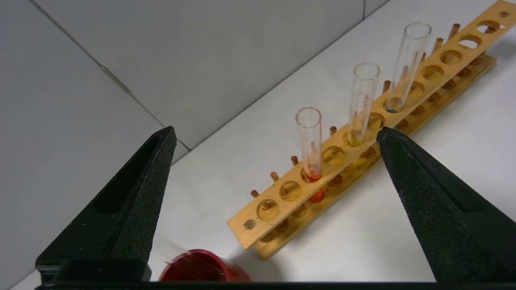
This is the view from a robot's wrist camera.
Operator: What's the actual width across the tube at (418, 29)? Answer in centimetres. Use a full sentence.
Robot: For the tube at (418, 29), the width is 1.8 centimetres.
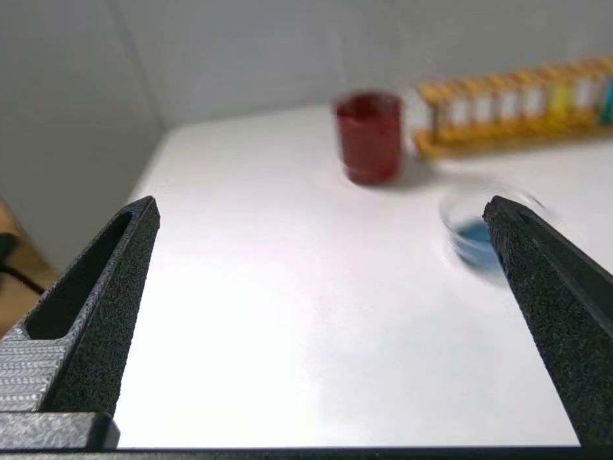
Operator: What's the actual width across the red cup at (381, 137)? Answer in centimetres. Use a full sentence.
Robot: For the red cup at (381, 137), the width is 6.8 centimetres.
